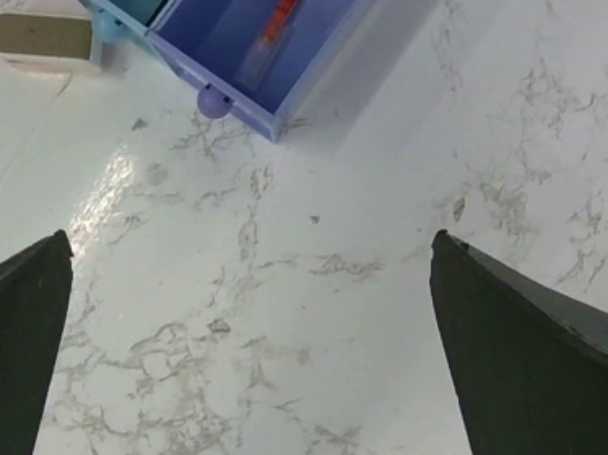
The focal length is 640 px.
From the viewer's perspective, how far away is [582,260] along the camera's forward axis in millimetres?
364

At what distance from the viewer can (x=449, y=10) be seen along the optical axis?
36.9 cm

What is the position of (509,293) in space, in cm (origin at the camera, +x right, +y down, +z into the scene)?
(3.4, 1.1, 11.0)

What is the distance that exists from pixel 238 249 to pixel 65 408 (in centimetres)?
13.6

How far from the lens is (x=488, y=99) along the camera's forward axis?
0.37m

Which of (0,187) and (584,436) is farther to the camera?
(0,187)

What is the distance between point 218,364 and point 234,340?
0.054 ft

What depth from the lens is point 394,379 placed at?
0.36 meters

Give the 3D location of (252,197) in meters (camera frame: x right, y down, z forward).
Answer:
(-0.030, -0.018, 0.369)

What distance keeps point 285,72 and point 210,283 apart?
0.13 m

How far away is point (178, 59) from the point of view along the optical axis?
293mm

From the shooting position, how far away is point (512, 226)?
0.36 m

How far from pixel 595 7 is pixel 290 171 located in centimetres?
20.0

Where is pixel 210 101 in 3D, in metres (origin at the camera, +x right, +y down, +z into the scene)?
(-0.049, -0.066, 0.326)

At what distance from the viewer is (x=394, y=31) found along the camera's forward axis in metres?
0.37

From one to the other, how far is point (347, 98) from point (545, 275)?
148 mm

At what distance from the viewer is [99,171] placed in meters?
0.37

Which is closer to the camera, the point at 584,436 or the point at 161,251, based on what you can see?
the point at 584,436

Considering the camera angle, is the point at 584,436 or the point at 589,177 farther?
the point at 589,177

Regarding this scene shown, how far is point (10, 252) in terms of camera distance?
0.37m

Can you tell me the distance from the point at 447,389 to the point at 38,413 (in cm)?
27.4
